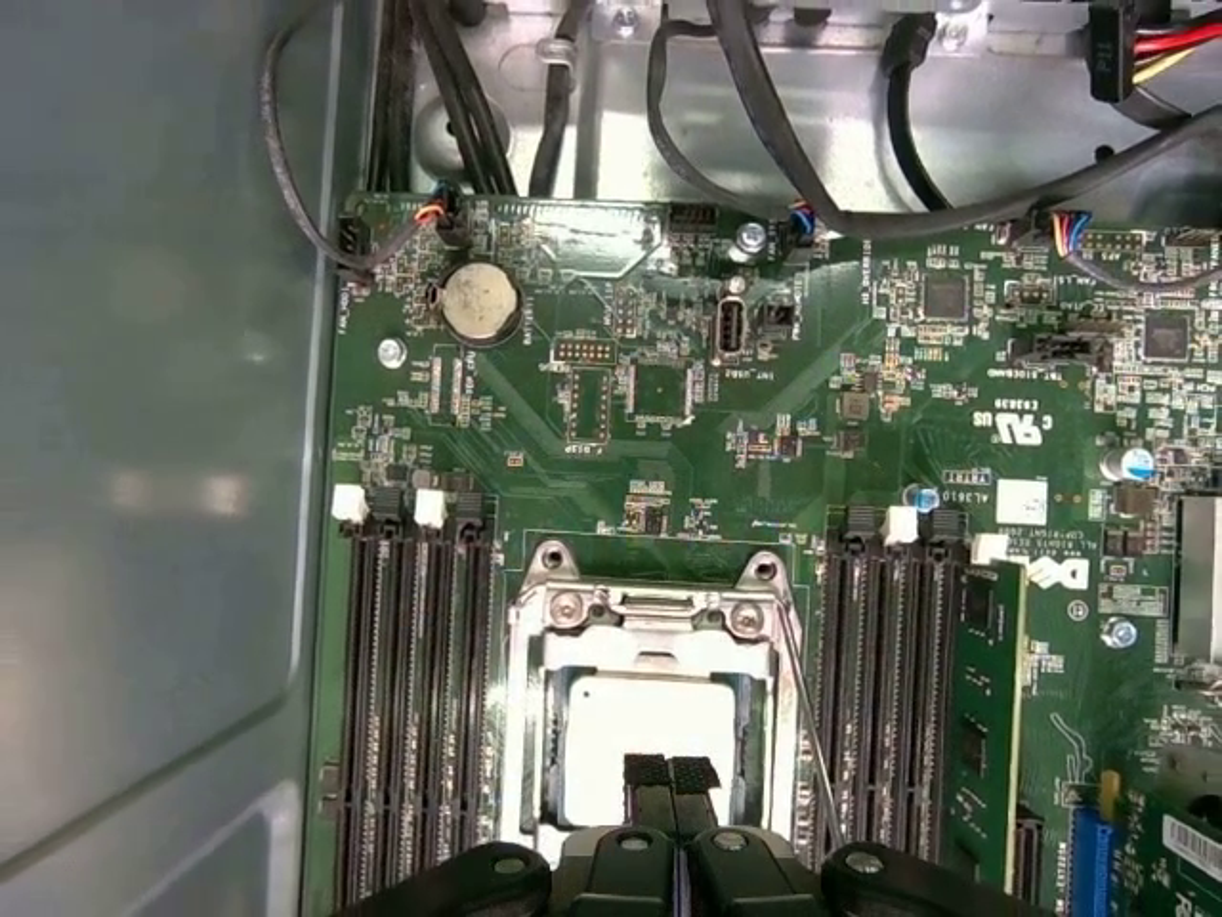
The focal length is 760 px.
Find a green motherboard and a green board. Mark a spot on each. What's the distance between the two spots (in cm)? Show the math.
Green motherboard: pixel (957, 438), depth ≈ 19.8 cm
Green board: pixel (604, 430), depth ≈ 20.1 cm
Gap in the image plane ≈ 9.3 cm
Depth gap = 20.1 − 19.8 = 0.3 cm
Distance = √(gap in the image plane² + depth gap²) = √(9.3² + 0.3²) = 9.3 cm
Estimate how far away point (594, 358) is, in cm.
20.1
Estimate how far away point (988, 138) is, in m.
0.213
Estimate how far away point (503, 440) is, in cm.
20.2
